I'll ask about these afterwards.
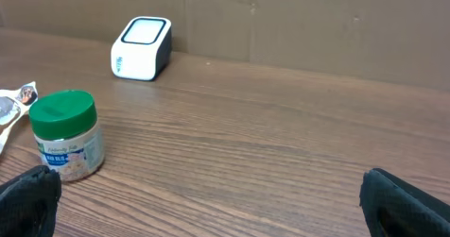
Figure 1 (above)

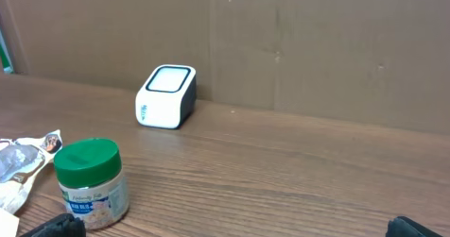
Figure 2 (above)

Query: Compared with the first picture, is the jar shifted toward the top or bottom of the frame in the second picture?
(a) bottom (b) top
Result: (a)
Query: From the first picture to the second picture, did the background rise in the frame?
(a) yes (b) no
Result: (b)
